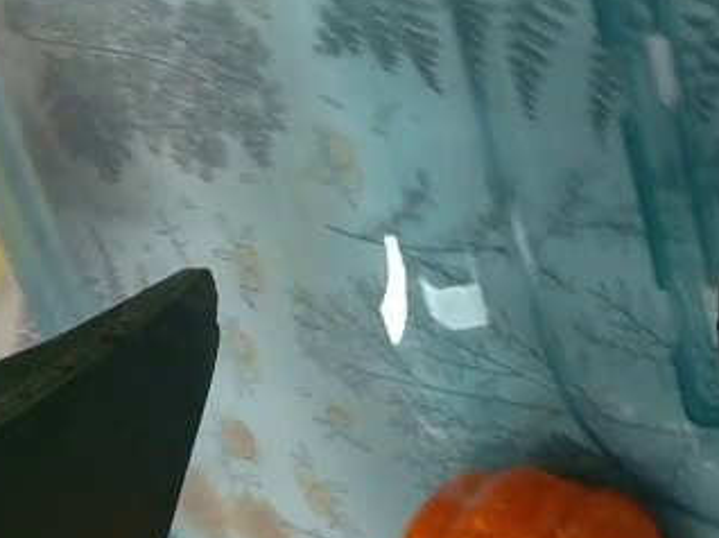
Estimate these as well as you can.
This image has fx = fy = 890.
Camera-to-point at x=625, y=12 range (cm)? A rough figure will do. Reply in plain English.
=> Relative to the camera, the point at x=625, y=12 sits at a depth of 17 centimetres.
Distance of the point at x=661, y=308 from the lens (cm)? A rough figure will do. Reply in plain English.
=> Measured from the camera, the point at x=661, y=308 is 20 centimetres away.
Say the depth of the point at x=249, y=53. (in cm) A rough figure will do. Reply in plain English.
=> The point at x=249, y=53 appears at a camera distance of 25 centimetres.
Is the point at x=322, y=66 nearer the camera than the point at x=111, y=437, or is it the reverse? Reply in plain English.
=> For the point at x=322, y=66 versus the point at x=111, y=437, closer to the camera is the point at x=111, y=437.
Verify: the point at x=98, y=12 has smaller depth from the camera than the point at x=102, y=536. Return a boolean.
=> False
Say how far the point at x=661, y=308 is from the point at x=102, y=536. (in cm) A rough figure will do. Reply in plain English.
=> Going straight from the point at x=661, y=308 to the point at x=102, y=536 covers 13 centimetres.
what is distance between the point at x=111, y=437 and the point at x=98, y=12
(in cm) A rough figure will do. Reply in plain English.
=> The Euclidean distance from the point at x=111, y=437 to the point at x=98, y=12 measures 20 centimetres.
